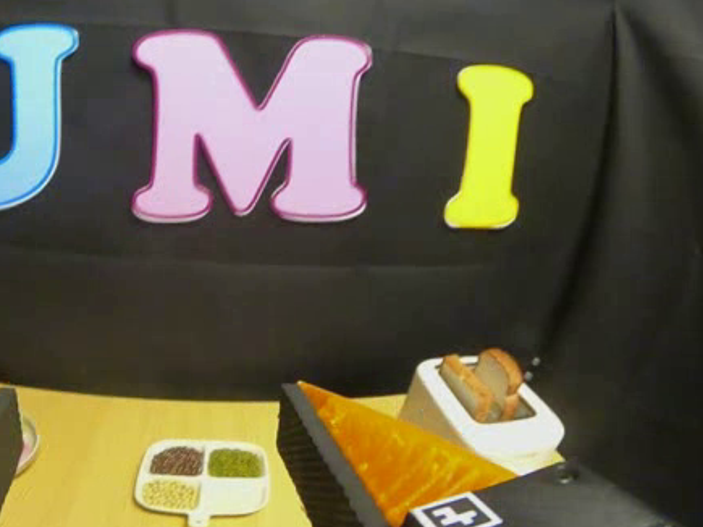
Q: For the log: distance between point [438, 42] and the small white tray seen at [202, 480]?
a: 748 millimetres
b: 434 millimetres
A: a
Q: Find the difference in distance from the camera, point [438, 42] versus the small white tray seen at [202, 480].
a: 162 millimetres
b: 342 millimetres
c: 77 millimetres
d: 36 millimetres
A: a
Q: If I'm looking through this camera, how far away is point [155, 406]?
a: 732 millimetres
b: 482 millimetres
A: a
